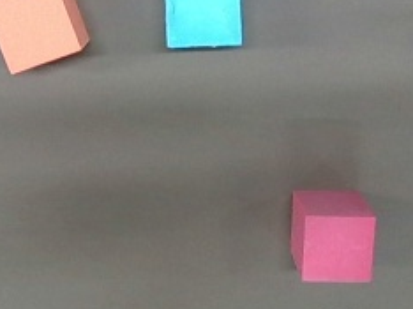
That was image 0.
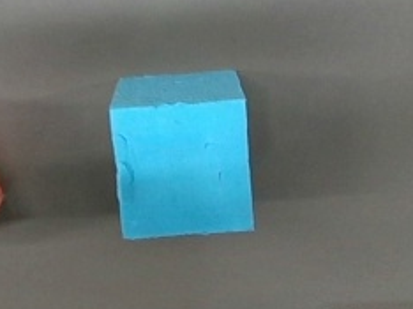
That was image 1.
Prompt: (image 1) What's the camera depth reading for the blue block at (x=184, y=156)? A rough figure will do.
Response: 12 inches

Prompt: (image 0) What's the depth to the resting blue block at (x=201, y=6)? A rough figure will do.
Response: 21 inches

